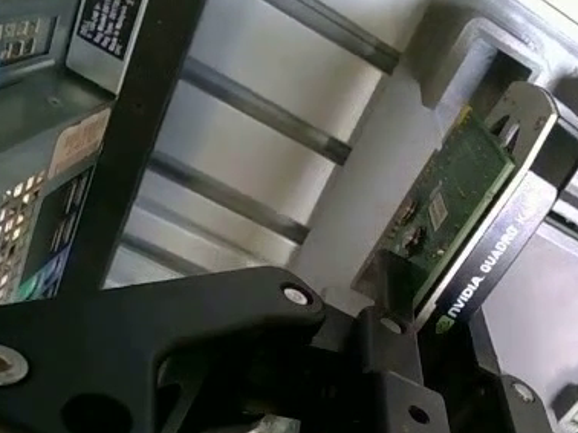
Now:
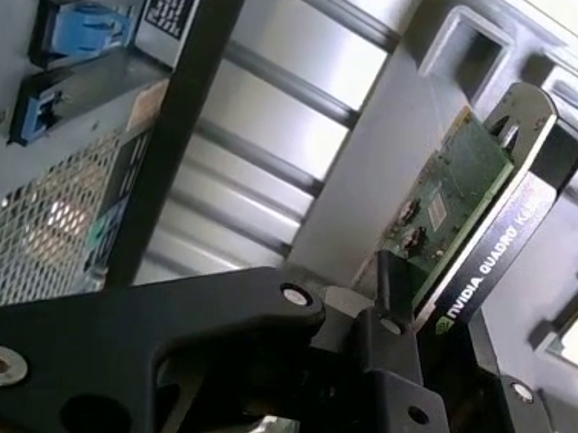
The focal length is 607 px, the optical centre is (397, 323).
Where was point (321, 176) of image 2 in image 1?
[306, 221]
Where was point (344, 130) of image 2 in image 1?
[332, 166]
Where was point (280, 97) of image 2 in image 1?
[253, 126]
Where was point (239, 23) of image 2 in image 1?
[198, 37]
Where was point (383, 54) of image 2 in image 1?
[378, 74]
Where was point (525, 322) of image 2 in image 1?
[548, 385]
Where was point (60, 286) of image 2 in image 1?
out of view
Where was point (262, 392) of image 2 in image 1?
on the gripper
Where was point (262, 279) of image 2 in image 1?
on the gripper
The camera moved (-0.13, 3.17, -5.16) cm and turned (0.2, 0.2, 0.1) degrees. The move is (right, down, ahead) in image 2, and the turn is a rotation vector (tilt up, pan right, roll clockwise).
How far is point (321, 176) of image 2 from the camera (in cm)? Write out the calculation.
Same point in image 1: (306, 221)
Lens distortion: small
With the camera's turn undone = (306, 221) rotated by (-0.2, -0.2, -0.1) degrees = (304, 223)
Parallax in y = 223 - 176 = 47 px
Pixels from centre = 223 - 323 = -100 px
Depth = (focal length · move down - pixels from centre · move ahead) / parallax = (607 · 3.17 - (-100) · (-5.16)) / 47 = (1924.19 - 516) / 47 = 1408.19 / 47 = 30.0 cm
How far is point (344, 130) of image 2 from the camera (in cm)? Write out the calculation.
Same point in image 1: (332, 166)
Lens distortion: small
With the camera's turn undone = (332, 166) rotated by (-0.2, -0.2, -0.1) degrees = (330, 168)
Parallax in y = 168 - 130 = 38 px
Pixels from centre = 168 - 323 = -155 px
Depth = (focal length · move down - pixels from centre · move ahead) / parallax = (607 · 3.17 - (-155) · (-5.16)) / 38 = (1924.19 - 799.8) / 38 = 1124.39 / 38 = 29.6 cm
